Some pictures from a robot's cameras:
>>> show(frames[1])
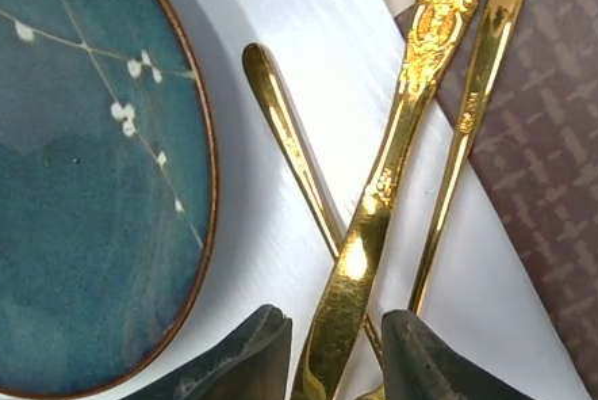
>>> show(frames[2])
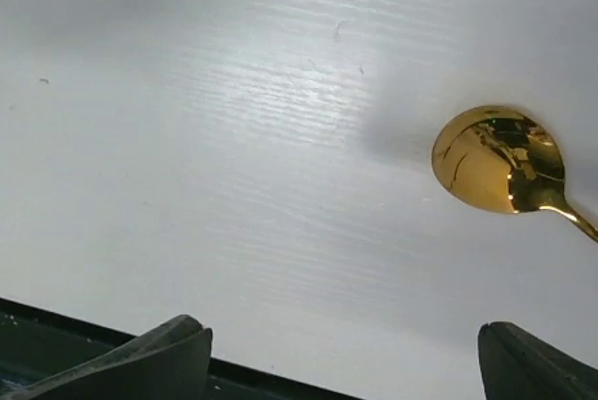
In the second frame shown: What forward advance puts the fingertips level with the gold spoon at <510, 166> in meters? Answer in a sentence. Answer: The forward offset of the gold spoon at <510, 166> from the gripper's fingertips along the approach axis is 0.07 m.
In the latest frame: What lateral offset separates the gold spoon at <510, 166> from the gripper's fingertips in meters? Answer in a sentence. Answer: Laterally, the gold spoon at <510, 166> lies away from the gripper tips by 0.06 m right.
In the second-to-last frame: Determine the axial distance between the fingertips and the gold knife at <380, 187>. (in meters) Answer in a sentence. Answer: Only counting the approach direction, the gold knife at <380, 187> is forward of the fingertip plane by 0.06 m.
